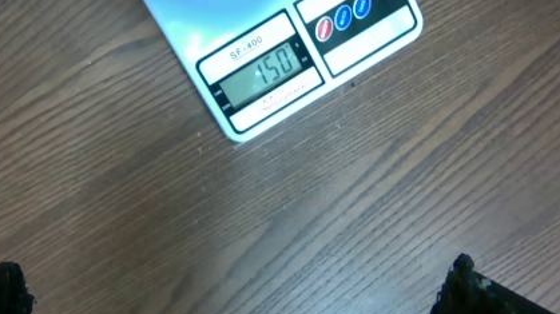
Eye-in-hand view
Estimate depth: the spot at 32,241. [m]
0.293 m
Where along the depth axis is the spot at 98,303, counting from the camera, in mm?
307 mm
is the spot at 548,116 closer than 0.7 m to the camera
Yep
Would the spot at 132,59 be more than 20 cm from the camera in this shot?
Yep
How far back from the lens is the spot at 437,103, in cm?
32.2 cm
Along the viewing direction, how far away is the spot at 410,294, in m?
0.342 m
